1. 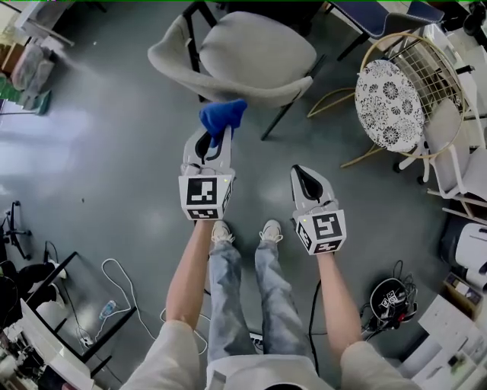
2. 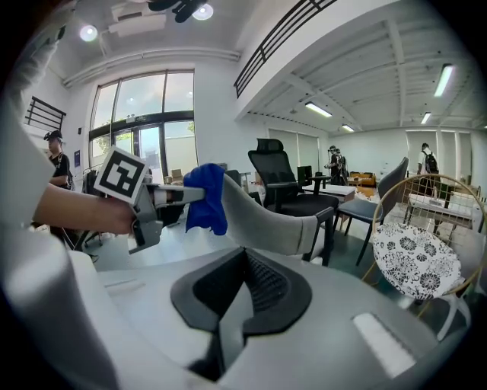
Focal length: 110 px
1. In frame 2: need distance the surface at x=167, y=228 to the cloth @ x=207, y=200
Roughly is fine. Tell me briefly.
The surface at x=167, y=228 and the cloth @ x=207, y=200 are 2.0 m apart.
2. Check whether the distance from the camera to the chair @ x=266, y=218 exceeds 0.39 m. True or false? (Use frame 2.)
False.
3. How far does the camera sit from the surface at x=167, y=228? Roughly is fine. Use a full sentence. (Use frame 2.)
From the look of it, the surface at x=167, y=228 is 1.7 m from the camera.
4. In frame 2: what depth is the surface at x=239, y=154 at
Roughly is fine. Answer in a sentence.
The distance between the camera and the surface at x=239, y=154 comes out to 3.3 m.
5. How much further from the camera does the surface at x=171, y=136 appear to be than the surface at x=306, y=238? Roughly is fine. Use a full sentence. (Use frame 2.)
The depth of the surface at x=171, y=136 exceeds that of the surface at x=306, y=238 by 2.5 m.
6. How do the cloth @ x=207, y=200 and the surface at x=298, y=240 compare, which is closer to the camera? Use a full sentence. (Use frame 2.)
Of the surface at x=298, y=240 and the cloth @ x=207, y=200, the one nearer the lens is the cloth @ x=207, y=200.
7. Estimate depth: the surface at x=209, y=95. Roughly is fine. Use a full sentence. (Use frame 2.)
From the lens, the surface at x=209, y=95 is about 2.6 m away.
